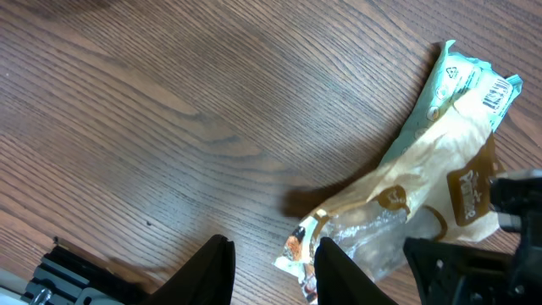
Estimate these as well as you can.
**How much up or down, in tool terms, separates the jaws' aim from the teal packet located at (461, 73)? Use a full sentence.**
Seen from the wrist camera, the teal packet located at (461, 73) sits off the gripper axis vertically, at 3.1 cm up.

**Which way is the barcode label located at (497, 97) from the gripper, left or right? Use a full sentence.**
For alignment with the barcode label located at (497, 97), the direction of travel is right.

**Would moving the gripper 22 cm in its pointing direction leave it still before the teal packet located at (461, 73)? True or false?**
False

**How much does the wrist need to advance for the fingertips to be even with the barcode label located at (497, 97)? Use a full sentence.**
For the fingertips to be even with the barcode label located at (497, 97), the arm must advance 15.7 cm.

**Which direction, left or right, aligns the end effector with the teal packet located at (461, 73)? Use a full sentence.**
To line up with the teal packet located at (461, 73), the gripper must shift right.

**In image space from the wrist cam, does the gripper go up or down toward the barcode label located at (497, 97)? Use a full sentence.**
In the wrist camera image, pointing straight at the barcode label located at (497, 97) requires the gripper to move up.

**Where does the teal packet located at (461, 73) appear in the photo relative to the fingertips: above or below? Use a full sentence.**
The teal packet located at (461, 73) appears above the fingertips in the photo.

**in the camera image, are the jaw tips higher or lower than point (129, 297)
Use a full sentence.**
In the camera image, the jaw tips appear higher than point (129, 297).

